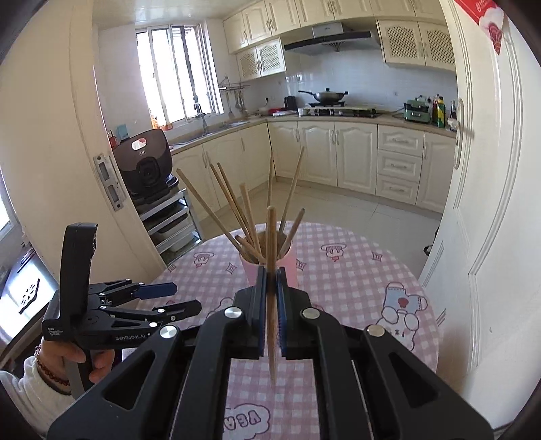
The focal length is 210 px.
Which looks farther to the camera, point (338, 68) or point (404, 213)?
point (338, 68)

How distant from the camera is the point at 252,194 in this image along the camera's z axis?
89.41 inches

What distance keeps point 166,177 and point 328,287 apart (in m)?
0.872

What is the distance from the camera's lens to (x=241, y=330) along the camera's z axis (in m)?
0.074

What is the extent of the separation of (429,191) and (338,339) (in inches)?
73.12

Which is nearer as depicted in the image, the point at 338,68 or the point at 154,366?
the point at 154,366

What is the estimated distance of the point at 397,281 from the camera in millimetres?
315

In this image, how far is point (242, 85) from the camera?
233.7cm

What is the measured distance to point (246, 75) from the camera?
221.9 cm

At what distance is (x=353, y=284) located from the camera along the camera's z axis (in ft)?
1.109

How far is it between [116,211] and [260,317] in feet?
1.594

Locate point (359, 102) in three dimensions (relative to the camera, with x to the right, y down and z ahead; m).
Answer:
(0.943, -1.246, 1.809)

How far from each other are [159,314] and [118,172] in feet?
1.320

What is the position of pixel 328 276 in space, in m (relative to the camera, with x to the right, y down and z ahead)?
(0.108, 0.103, 0.365)

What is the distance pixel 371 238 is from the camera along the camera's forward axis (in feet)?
4.597

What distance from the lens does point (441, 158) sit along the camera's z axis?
1147 millimetres

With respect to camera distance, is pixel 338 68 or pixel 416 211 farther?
pixel 338 68

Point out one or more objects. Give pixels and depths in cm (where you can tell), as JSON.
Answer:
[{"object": "cup", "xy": [291, 267], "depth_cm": 30.1}, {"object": "metal rack", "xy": [164, 213], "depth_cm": 96.7}, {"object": "single chopstick", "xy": [271, 338]}]
